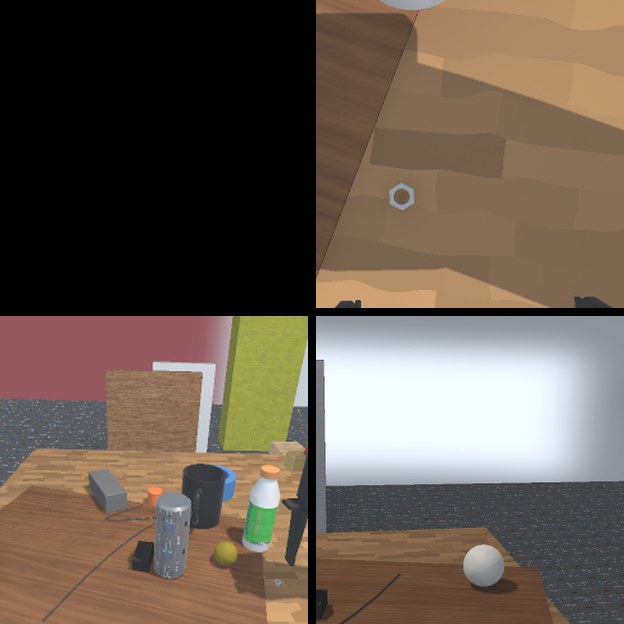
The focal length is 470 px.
[INFO] lens-to-nut seen at 397,203 distance: 18.7 centimeters
[INFO] camera range to pixel 385,304: 19.2 centimeters
[INFO] pixel 345,269 to the nut seen at 397,203 dist: 3.5 centimeters
[INFO] pixel 447,245 depth: 19.4 centimeters
[INFO] depth at pixel 362,192: 19.0 centimeters
[INFO] pixel 552,243 depth: 19.8 centimeters
